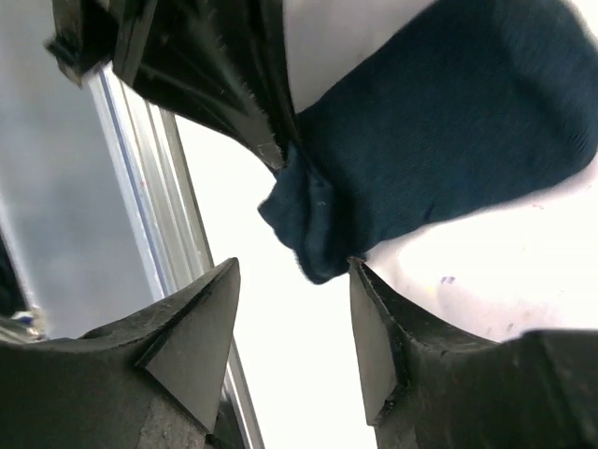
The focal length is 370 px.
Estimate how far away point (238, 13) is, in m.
0.124
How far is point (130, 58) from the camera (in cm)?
14.7
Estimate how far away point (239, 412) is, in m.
0.319
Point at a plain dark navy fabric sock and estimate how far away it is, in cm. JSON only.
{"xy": [470, 114], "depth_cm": 14.6}
